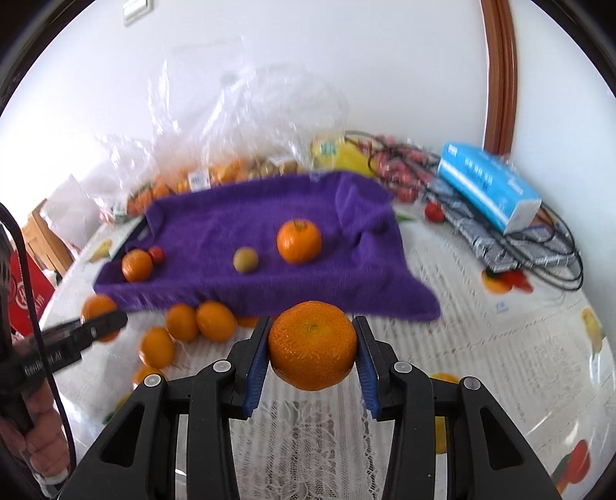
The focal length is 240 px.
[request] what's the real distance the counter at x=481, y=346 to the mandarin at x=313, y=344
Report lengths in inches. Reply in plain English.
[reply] The Euclidean distance from the counter at x=481, y=346 to the mandarin at x=313, y=344 measures 6.3 inches.
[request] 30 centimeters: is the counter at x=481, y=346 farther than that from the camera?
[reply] no
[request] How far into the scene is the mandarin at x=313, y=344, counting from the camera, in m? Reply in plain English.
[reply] The distance between the lens and the mandarin at x=313, y=344 is 0.091 meters.
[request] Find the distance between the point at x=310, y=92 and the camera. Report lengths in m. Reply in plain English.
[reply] From where the picture was taken, the point at x=310, y=92 is about 0.251 meters away.
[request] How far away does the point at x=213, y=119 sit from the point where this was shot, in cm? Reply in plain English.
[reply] Seen from the camera, the point at x=213, y=119 lies at a depth of 29.6 centimeters.
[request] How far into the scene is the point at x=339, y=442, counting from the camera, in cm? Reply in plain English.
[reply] The range from the camera to the point at x=339, y=442 is 12.2 centimeters.
